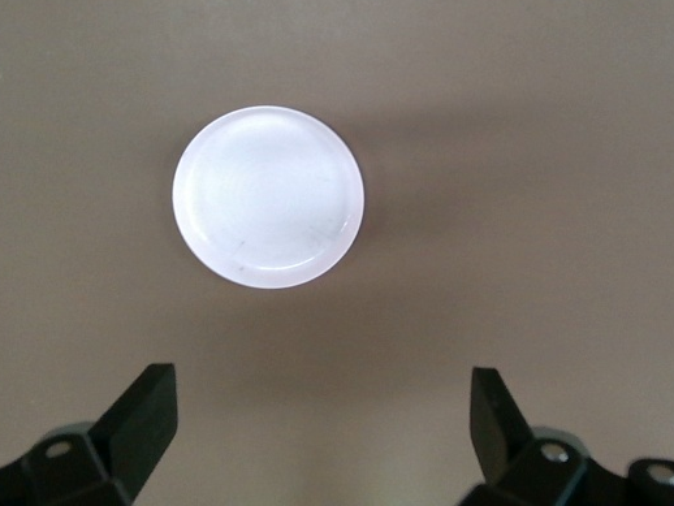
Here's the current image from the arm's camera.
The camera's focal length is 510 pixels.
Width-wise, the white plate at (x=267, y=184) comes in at 184 millimeters.
